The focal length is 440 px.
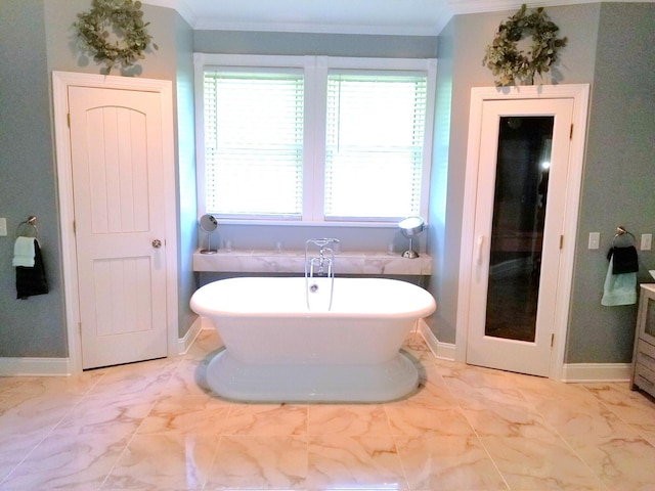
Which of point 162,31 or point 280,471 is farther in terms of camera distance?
point 162,31

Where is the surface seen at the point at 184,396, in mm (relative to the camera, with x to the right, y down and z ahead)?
(-918, 970, 2814)

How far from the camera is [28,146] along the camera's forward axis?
2824 mm

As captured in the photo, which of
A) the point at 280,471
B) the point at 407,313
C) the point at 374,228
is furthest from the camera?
the point at 374,228

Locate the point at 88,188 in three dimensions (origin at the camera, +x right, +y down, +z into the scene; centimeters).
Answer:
(-163, -39, 299)

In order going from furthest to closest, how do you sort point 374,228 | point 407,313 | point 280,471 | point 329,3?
1. point 374,228
2. point 329,3
3. point 407,313
4. point 280,471

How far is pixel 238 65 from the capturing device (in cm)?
366

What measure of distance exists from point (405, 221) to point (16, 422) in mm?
2969

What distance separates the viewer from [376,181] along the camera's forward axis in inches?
152

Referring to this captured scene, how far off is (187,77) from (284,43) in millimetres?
848

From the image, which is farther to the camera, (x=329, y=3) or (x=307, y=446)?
(x=329, y=3)

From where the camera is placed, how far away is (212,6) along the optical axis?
3.29m

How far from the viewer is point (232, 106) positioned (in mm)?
3740

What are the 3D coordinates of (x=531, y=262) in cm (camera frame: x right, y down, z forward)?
(148, 12, 317)

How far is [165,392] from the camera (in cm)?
286

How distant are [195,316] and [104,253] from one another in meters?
1.03

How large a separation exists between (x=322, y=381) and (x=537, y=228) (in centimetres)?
185

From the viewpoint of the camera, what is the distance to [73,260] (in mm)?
3004

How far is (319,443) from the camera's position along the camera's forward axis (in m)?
2.34

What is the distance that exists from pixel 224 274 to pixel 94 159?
144 centimetres

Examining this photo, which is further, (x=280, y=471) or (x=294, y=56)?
(x=294, y=56)

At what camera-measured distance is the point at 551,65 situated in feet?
9.46

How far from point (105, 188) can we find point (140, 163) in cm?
29
